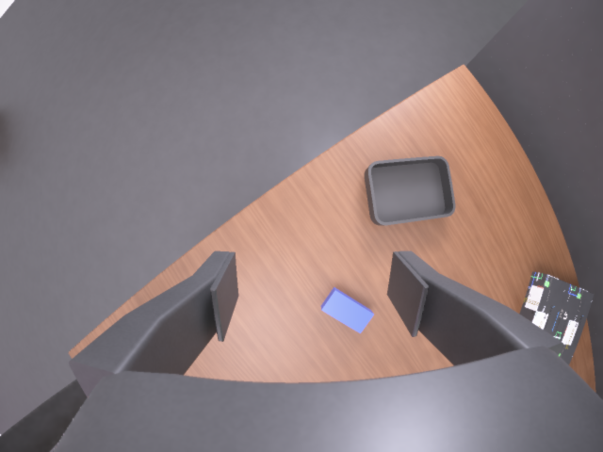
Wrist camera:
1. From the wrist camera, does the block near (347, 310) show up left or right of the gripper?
right
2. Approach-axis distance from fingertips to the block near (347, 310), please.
21.1 centimetres
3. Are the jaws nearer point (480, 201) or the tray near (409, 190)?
the tray
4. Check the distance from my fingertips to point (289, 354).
32.3 centimetres
